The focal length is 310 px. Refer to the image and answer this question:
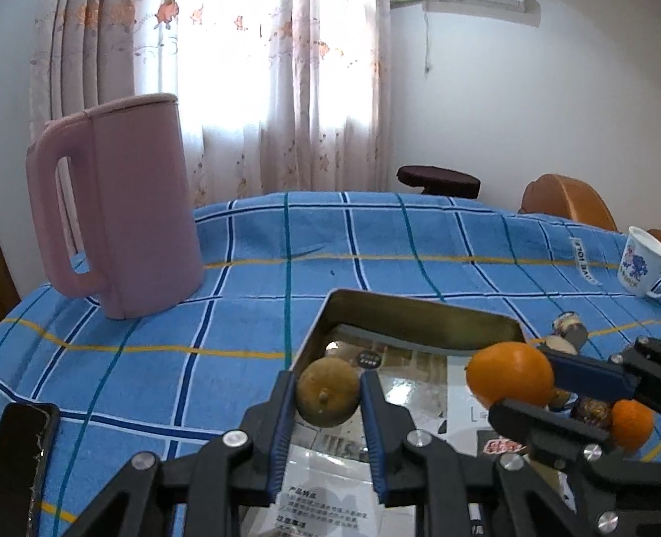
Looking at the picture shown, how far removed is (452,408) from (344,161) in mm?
1966

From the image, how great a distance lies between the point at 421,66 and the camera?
6.802 ft

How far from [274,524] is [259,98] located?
1.383m

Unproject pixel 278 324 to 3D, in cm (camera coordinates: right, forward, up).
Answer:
(-4.6, 26.2, -4.8)

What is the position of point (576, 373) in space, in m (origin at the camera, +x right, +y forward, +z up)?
(0.112, 0.100, -0.043)

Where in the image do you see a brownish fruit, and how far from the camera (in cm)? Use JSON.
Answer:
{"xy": [327, 398], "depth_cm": 10.1}

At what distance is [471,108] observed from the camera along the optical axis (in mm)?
2059

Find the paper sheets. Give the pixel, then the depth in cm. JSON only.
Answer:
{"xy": [332, 528], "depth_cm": 11.3}

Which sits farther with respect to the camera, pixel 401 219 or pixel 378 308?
pixel 401 219

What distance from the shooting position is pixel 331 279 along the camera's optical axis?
333mm

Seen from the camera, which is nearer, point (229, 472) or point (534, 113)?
point (229, 472)

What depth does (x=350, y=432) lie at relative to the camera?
0.167 meters

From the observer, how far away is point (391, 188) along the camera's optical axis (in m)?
2.519

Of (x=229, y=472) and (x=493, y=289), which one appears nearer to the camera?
(x=229, y=472)

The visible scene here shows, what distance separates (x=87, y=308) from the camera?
270mm

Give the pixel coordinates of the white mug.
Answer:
[641,263]

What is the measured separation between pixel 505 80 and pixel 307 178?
185.0 centimetres

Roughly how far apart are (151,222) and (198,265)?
8.3 centimetres

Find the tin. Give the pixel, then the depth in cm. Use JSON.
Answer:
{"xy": [417, 314], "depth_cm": 22.4}

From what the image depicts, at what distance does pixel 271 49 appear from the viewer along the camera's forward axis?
1.089 meters

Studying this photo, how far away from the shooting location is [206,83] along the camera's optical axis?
0.895m
